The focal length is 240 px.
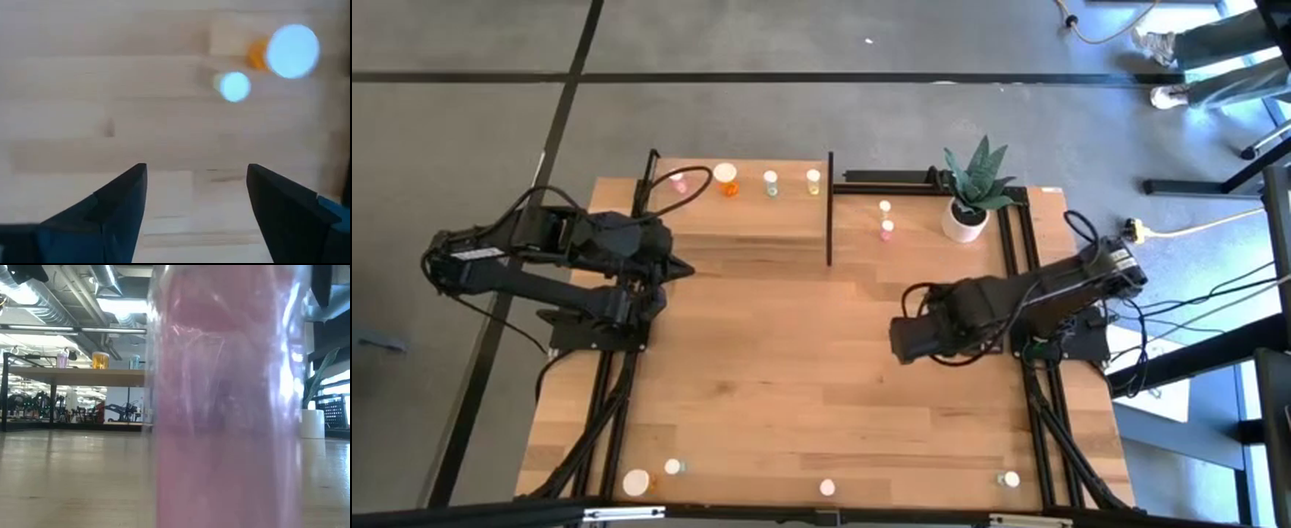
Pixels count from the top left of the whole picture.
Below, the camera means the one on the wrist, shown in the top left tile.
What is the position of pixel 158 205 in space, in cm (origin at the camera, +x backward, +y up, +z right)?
(-32.5, -10.2, -2.2)

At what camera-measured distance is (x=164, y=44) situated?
0.267m

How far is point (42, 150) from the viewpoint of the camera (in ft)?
0.992

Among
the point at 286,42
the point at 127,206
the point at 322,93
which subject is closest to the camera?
the point at 127,206

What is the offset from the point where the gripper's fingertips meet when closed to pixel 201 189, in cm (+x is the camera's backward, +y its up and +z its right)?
(-20.9, -6.0, 2.4)

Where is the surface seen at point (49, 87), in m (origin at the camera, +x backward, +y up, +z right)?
(-0.280, 0.052, -0.149)

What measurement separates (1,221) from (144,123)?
251mm

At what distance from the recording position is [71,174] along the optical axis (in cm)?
31.1

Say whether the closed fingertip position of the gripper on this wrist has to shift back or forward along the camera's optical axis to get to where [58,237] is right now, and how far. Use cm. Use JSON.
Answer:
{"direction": "back", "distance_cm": 7.2}

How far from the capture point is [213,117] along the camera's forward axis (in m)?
0.290

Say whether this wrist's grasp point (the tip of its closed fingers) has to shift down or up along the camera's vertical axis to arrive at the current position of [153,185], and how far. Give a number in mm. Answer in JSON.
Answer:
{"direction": "down", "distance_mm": 55}

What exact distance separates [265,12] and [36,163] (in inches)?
13.20

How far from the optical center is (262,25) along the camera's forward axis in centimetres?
26.2

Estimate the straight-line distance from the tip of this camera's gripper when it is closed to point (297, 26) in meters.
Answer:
0.164

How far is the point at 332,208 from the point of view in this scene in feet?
0.206

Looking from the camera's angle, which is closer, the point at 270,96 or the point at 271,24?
the point at 271,24

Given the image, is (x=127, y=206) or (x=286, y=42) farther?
(x=286, y=42)

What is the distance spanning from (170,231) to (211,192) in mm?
84

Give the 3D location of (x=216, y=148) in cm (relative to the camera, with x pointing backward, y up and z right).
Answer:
(-30.2, -2.1, 5.3)

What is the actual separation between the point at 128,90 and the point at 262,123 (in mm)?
169

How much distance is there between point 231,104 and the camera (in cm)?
28.6

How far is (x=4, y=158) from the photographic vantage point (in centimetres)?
30.5

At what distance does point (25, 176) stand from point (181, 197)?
0.210m

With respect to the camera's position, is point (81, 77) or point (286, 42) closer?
point (286, 42)

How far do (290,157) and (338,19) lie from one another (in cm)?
17.1

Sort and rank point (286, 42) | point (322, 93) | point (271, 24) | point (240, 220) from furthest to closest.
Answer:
1. point (240, 220)
2. point (322, 93)
3. point (271, 24)
4. point (286, 42)

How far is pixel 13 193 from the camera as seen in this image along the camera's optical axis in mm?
320
